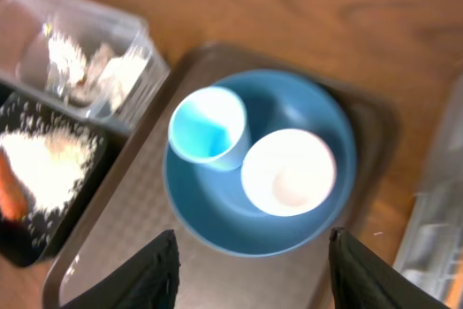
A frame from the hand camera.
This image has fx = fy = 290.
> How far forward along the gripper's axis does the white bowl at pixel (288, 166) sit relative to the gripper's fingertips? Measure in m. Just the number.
0.163
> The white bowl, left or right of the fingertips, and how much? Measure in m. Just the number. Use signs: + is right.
+0.037
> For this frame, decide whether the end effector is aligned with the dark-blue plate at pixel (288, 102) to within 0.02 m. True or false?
false
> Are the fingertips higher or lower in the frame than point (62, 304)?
higher
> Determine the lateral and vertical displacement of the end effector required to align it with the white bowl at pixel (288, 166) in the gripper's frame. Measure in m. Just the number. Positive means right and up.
+0.037, -0.054
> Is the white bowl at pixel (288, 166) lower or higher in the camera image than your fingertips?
higher
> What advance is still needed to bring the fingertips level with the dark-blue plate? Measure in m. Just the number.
0.266
